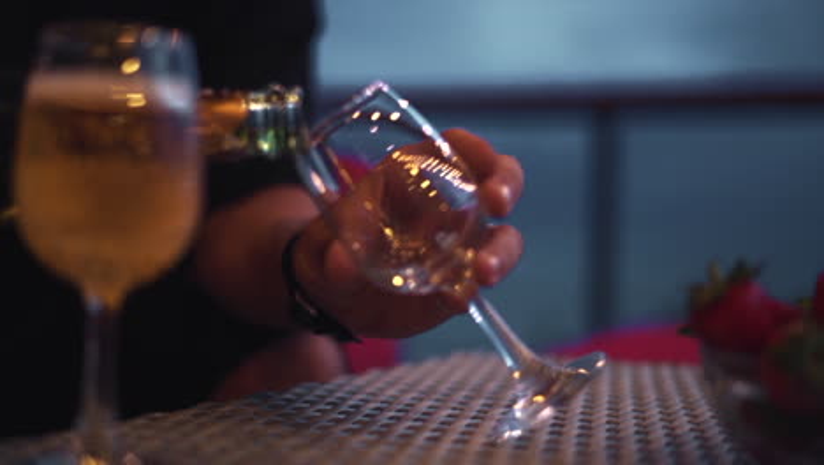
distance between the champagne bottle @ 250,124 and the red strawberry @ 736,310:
29 cm
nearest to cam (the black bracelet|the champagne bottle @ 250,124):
The champagne bottle
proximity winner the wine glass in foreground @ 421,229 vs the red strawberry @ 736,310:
The red strawberry
